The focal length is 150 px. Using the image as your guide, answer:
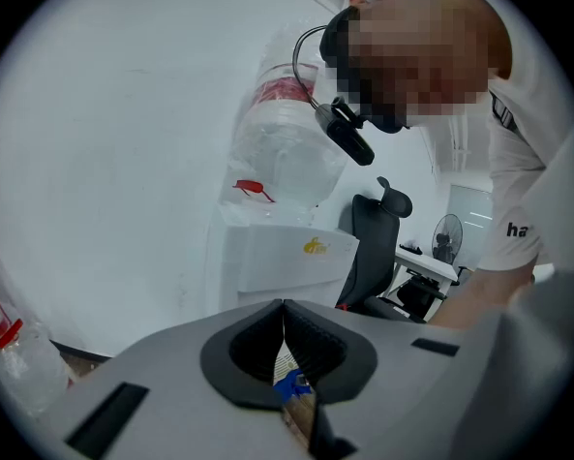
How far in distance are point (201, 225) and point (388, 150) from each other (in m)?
1.159

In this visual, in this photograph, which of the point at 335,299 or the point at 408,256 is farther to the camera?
the point at 408,256

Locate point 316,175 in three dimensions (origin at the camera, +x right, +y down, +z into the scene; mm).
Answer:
(55, -102, 264)

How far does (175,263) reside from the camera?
36.7 centimetres

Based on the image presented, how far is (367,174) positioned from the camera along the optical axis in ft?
2.401

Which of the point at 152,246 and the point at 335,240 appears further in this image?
the point at 152,246

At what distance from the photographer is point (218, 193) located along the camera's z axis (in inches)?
15.18

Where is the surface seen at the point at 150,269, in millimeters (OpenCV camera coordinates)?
(-405, 120, 329)

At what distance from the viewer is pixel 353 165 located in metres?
0.654

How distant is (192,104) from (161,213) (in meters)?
0.313

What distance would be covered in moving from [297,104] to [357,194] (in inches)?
21.75

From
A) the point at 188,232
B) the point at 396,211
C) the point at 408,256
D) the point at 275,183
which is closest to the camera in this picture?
the point at 275,183

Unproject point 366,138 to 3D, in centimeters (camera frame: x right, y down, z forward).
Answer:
(43.1, -49.4, 65.9)

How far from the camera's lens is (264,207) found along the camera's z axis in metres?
0.287

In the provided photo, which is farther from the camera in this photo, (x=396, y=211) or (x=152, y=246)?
(x=396, y=211)

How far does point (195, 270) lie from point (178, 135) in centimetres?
39.8

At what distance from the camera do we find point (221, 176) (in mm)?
377

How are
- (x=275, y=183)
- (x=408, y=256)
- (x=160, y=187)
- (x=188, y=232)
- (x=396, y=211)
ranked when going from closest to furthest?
(x=275, y=183) < (x=160, y=187) < (x=188, y=232) < (x=396, y=211) < (x=408, y=256)

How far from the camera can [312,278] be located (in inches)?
10.17

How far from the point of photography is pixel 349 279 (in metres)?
0.610

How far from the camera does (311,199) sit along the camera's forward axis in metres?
0.301

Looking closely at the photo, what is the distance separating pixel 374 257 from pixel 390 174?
0.636 m

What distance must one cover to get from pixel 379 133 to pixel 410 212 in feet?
1.697
